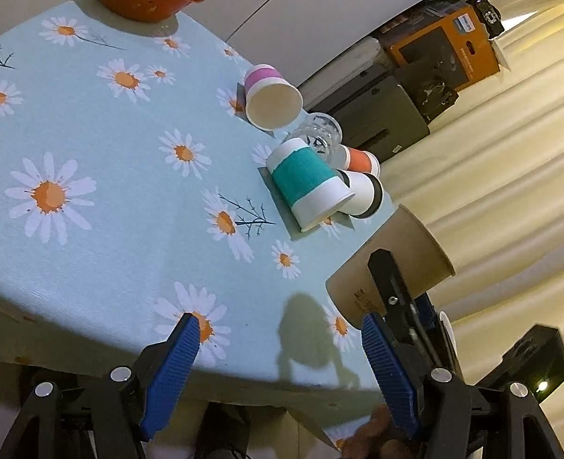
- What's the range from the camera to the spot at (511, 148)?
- 91.7 centimetres
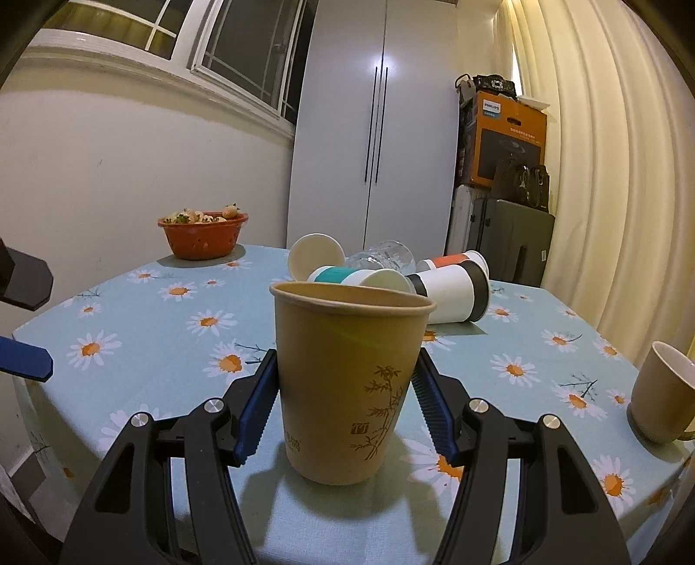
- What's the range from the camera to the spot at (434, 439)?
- 7.9 centimetres
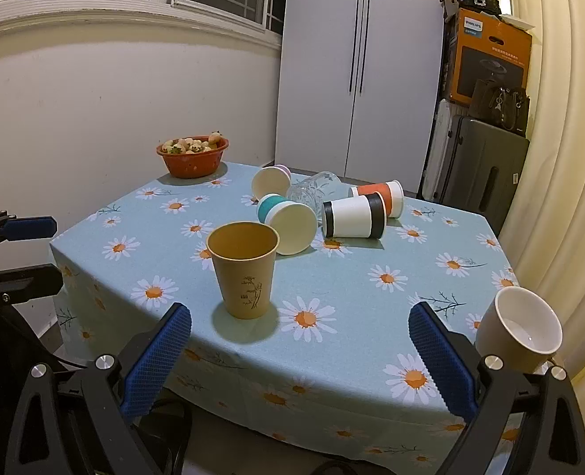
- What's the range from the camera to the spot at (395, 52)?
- 125.3 centimetres
